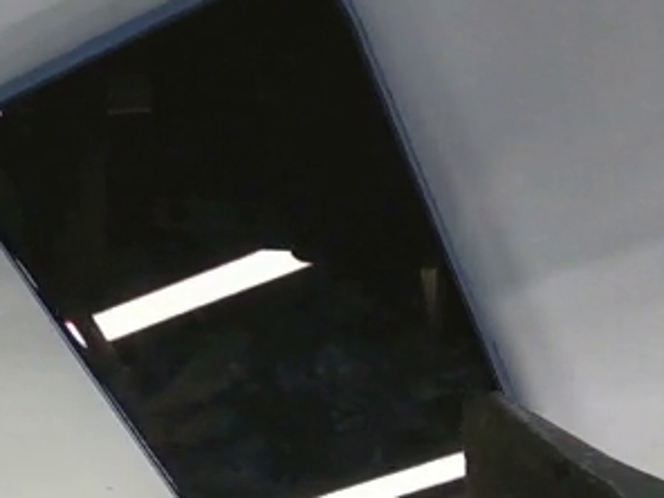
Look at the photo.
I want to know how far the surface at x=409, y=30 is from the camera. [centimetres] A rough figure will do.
14 centimetres from the camera.
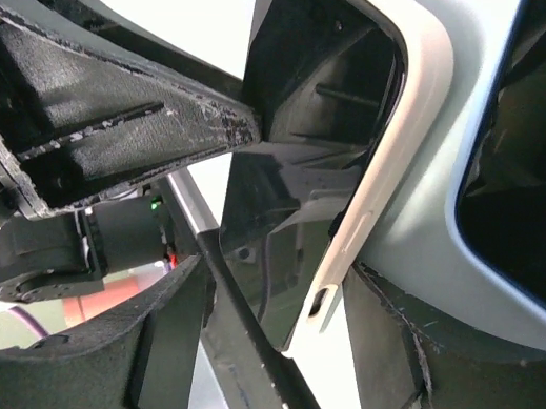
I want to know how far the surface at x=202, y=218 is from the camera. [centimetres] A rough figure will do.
33 centimetres from the camera.
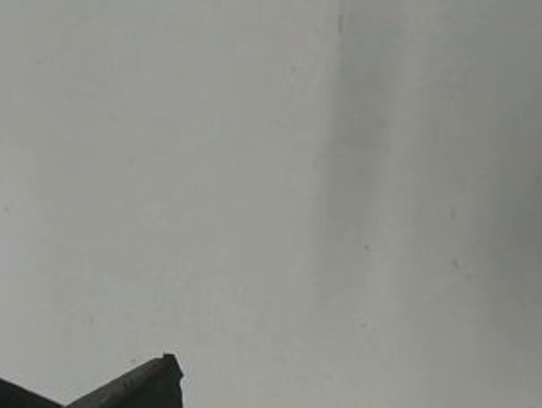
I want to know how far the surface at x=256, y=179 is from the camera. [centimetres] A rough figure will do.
32 centimetres from the camera.
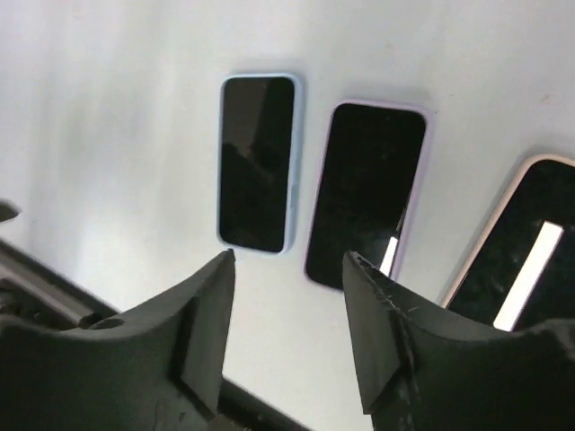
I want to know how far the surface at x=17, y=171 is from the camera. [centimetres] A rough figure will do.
45 centimetres from the camera.
